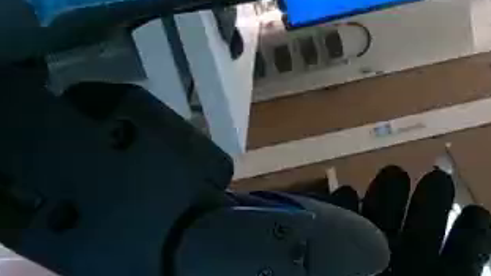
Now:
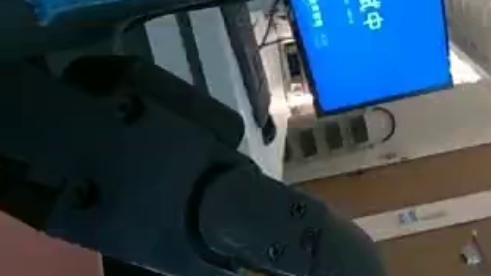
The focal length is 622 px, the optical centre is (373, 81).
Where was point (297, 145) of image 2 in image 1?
[271, 62]
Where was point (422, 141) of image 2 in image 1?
[397, 55]
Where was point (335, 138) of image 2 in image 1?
[310, 53]
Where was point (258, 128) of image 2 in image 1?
[225, 44]
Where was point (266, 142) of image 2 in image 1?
[233, 57]
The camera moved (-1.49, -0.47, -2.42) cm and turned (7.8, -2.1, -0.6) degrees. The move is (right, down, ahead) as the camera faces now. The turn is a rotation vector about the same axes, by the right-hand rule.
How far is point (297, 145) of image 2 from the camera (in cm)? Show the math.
Match in image 1: (271, 62)
Lens distortion: small
Without the rotation = (271, 62) rotated by (-7.8, 2.1, 0.6) degrees = (294, 146)
Parallax in x = 294 - 297 = -3 px, too small to triangulate
Estimated depth ≈ 469.4 cm
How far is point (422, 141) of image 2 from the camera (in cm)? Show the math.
Match in image 1: (397, 55)
Lens distortion: small
Without the rotation = (397, 55) rotated by (-7.8, 2.1, 0.6) degrees = (420, 140)
Parallax in x = 420 - 422 = -2 px, too small to triangulate
Estimated depth ≈ 483.7 cm
